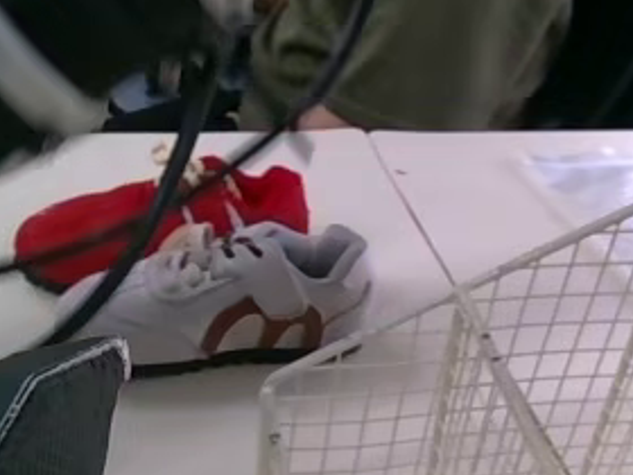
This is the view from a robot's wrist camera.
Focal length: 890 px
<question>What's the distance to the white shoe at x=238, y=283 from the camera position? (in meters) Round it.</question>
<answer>From the viewpoint of this photo, the white shoe at x=238, y=283 is 0.41 meters away.</answer>
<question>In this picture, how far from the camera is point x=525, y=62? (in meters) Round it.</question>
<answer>From where the picture was taken, point x=525, y=62 is about 0.88 meters away.</answer>
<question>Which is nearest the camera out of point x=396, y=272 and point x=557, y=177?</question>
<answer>Of point x=396, y=272 and point x=557, y=177, the lower depth value goes to point x=396, y=272.</answer>
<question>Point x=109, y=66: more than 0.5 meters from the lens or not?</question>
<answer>No.</answer>
